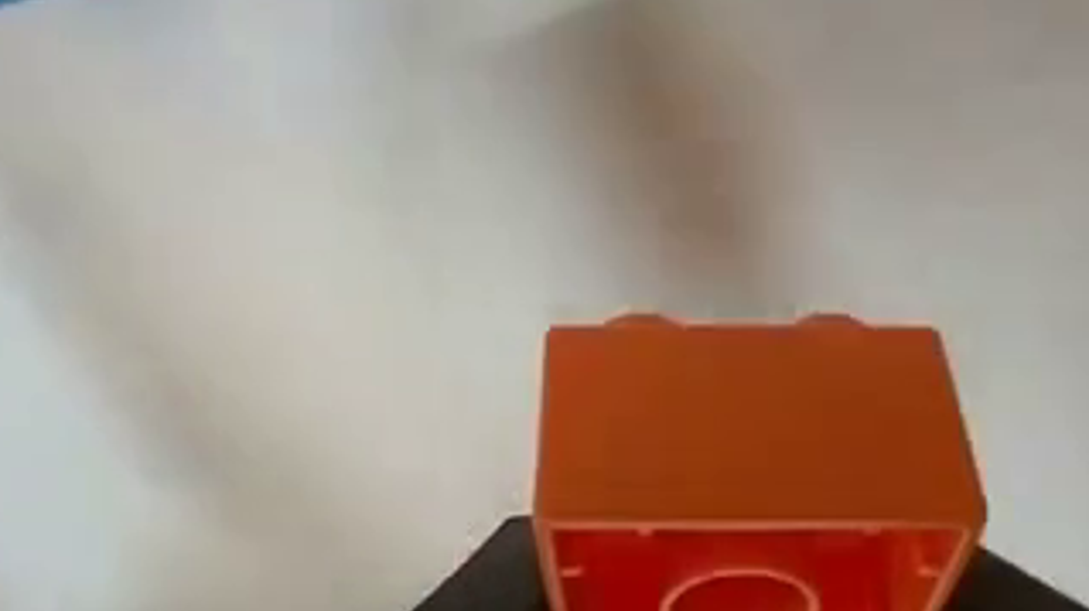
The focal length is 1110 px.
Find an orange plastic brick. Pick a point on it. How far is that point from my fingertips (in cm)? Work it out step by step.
Where the fingertips would meet: at (717, 574), depth ≈ 11.0 cm
Orange plastic brick: at (759, 493), depth ≈ 7.5 cm
Ahead = object depth − fingertip depth = 7.5 − 11.0 = -3.5 cm
Right of the fingertips ≈ 0.0 cm
Down from the fingertips ≈ -1.1 cm
Straight-line distance = √(ahead² + right² + down²) = √((-3.5)² + 0.0² + (-1.1)²) = 3.7 cm
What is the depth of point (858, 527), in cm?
7.5
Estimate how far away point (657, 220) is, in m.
0.189
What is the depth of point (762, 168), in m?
0.184
